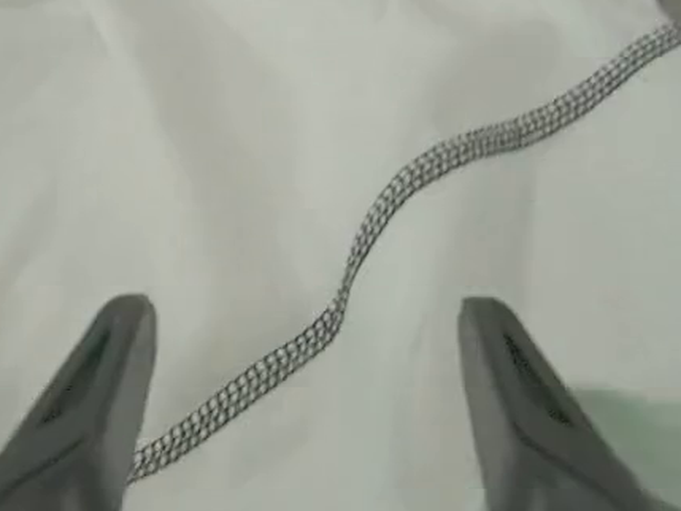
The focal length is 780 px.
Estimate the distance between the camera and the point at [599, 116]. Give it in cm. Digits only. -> 19.9
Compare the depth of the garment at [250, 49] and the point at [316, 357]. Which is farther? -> garment at [250, 49]
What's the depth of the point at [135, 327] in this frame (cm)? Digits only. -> 10.1
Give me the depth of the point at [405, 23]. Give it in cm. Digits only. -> 22.3
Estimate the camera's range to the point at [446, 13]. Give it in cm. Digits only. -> 22.9
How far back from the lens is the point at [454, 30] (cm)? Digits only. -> 21.6
